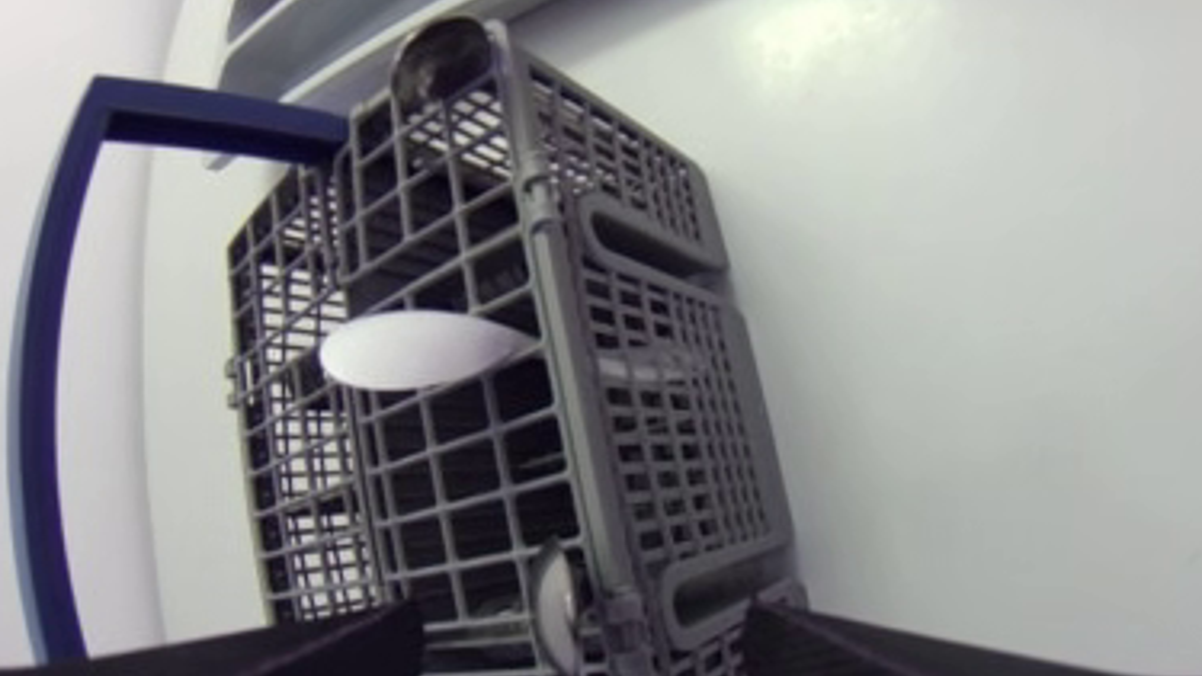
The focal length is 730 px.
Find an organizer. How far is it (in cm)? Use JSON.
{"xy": [501, 206], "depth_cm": 17.6}
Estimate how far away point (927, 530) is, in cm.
21.9
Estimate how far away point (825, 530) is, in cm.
24.0
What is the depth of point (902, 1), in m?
0.22
